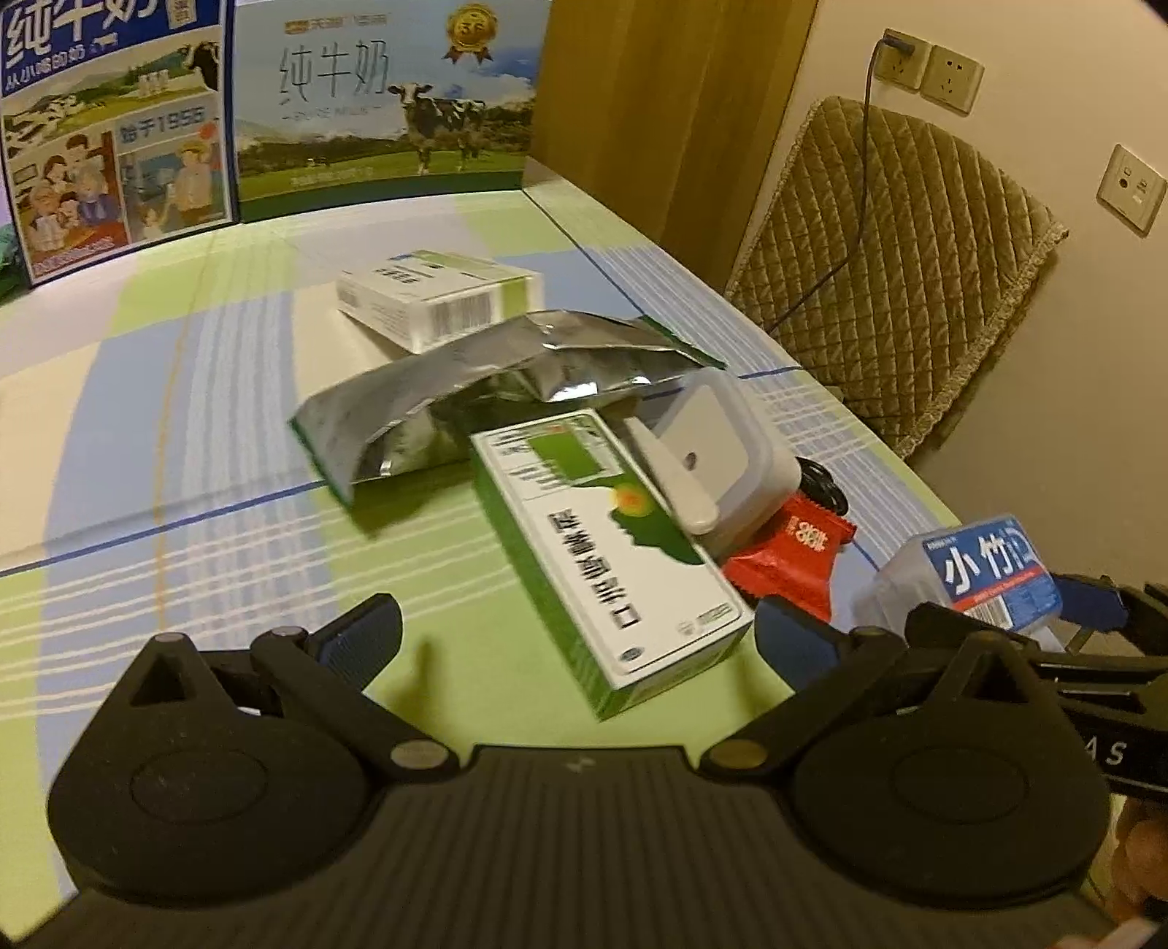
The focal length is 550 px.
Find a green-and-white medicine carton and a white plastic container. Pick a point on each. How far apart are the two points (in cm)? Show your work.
Green-and-white medicine carton: at (639, 611), depth ~ 16.9 cm
White plastic container: at (983, 568), depth ~ 15.6 cm
Offset across the image ~ 12.8 cm
Depth offset = 16.9 - 15.6 = 1.3 cm
Total distance = sqrt(offset across the image**2 + depth offset**2) = sqrt(12.8**2 + 1.3**2) = 12.9 cm
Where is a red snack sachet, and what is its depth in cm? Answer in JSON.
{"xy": [793, 561], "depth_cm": 20.2}
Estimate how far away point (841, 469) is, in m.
0.28
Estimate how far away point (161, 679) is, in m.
0.07
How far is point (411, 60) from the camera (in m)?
0.35
